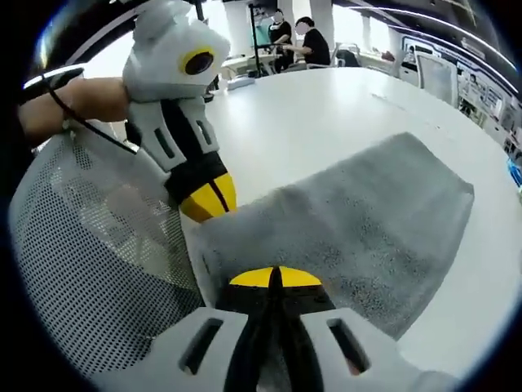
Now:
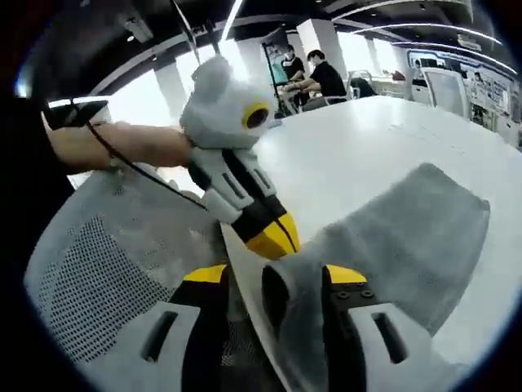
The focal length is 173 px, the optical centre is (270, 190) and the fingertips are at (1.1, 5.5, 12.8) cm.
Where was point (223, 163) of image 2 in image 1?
[161, 117]
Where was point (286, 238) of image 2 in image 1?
[219, 202]
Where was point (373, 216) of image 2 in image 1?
[339, 178]
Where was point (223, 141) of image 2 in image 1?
[159, 91]
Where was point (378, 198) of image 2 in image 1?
[348, 161]
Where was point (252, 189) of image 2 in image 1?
[189, 146]
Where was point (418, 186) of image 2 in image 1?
[394, 153]
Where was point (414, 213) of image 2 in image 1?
[389, 182]
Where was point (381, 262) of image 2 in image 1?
[345, 232]
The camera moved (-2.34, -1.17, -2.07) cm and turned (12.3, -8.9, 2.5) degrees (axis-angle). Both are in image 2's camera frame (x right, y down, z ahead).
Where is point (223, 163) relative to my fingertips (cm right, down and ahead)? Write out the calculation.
Match in image 1: (161, 117)
Lens distortion: too large to triangulate
Estimated depth: about 14.1 cm
Right of the camera = (x - centre x) * depth / focal length = (223 - 270) * 14.1 / 173 = -3.8 cm
Down from the camera = (y - centre y) * depth / focal length = (163 - 190) * 14.1 / 173 = -2.2 cm
Offset = (right, down, depth) - fingertips = (-3.8, -2.2, 14.1) - (1.1, 5.5, 12.8) = (-4.9, -7.7, 1.3) cm
Between the fingers? no
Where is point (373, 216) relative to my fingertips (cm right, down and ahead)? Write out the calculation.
Match in image 1: (339, 178)
Lens distortion: too large to triangulate
Estimated depth: about 19.7 cm
Right of the camera: about 13.5 cm
Down from the camera: about 3.4 cm
Offset = (right, down, depth) - fingertips = (13.5, 3.4, 19.7) - (1.1, 5.5, 12.8) = (12.4, -2.1, 6.9) cm
Between the fingers? no
